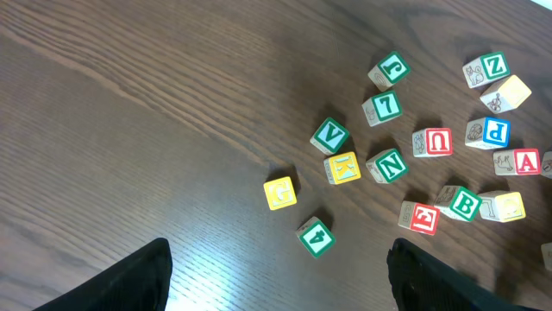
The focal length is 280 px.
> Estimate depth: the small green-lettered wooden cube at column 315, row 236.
Depth: 30.0 centimetres.
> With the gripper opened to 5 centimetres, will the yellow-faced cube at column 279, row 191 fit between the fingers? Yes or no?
yes
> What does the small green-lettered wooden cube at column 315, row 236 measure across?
3.0 centimetres
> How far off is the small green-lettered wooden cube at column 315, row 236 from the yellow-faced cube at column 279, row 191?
Estimated: 6.2 centimetres.
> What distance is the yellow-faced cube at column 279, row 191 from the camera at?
It's roughly 30.3 centimetres from the lens.
